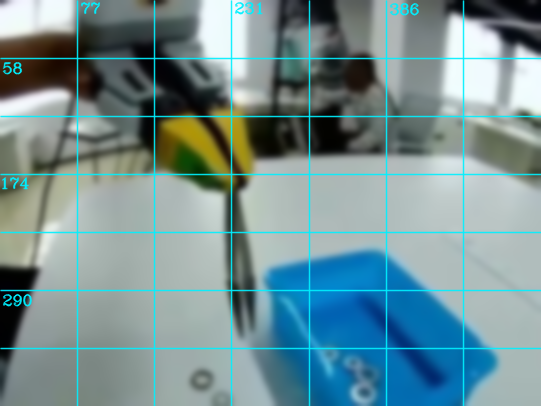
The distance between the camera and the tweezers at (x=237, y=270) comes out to 8 in.
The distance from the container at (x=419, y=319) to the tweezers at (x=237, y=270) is 7 in.
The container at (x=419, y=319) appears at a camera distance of 10 in.
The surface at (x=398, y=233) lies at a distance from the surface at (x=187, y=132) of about 16 in.
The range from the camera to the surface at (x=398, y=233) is 19 in.
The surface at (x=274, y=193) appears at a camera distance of 24 in.
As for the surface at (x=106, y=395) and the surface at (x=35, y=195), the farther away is the surface at (x=35, y=195).
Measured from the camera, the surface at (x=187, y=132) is 7 in away.
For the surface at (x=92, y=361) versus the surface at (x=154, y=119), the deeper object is the surface at (x=92, y=361).
